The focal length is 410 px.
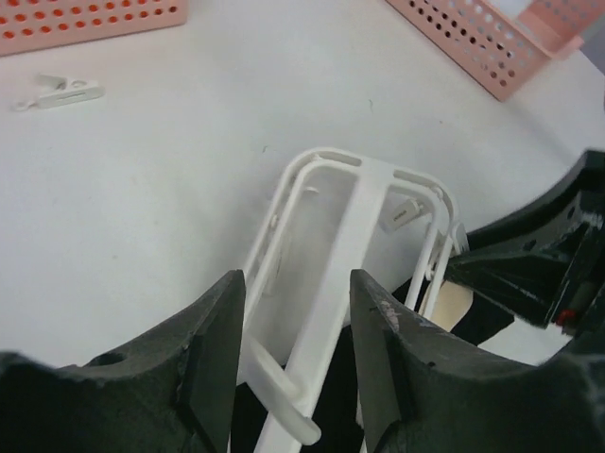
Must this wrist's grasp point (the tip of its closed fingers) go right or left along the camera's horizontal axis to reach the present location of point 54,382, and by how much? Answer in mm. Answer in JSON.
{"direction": "left", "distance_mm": 22}

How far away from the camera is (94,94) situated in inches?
14.74

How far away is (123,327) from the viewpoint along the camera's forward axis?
305mm

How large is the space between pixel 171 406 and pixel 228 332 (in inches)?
1.86

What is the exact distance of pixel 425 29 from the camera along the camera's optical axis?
1.677ft

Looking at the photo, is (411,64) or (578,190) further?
(411,64)

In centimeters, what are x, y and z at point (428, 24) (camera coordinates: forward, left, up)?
(50.4, -15.6, 25.1)

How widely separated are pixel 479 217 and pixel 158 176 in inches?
12.51

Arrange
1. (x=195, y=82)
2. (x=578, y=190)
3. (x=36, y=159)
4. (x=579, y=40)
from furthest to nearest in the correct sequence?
1. (x=579, y=40)
2. (x=195, y=82)
3. (x=36, y=159)
4. (x=578, y=190)

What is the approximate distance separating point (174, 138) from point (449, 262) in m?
0.264

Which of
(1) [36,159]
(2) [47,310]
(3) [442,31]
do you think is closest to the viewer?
(2) [47,310]

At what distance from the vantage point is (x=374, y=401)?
0.096m

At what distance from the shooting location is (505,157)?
0.462 meters

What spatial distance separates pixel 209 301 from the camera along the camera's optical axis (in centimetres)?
10.9

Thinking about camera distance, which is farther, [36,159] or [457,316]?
[36,159]

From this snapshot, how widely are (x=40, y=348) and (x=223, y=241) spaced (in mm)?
154

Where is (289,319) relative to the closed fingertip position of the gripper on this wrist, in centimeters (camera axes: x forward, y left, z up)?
(18.6, 0.9, -5.7)

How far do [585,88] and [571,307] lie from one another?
1.460 ft

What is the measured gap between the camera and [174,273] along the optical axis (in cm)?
33.0

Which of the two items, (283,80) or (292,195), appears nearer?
(292,195)

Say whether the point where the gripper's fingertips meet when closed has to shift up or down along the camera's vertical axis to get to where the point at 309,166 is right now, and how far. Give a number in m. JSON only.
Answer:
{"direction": "up", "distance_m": 0.064}

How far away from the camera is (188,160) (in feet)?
1.225

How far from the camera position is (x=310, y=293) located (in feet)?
1.140

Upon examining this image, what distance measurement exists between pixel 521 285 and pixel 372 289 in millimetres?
188

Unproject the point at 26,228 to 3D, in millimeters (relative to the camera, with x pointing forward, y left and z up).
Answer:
(318, 217, -2)

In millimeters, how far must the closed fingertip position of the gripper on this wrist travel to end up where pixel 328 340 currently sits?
111

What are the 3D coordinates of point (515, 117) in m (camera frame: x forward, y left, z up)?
(0.494, -0.259, 0.133)
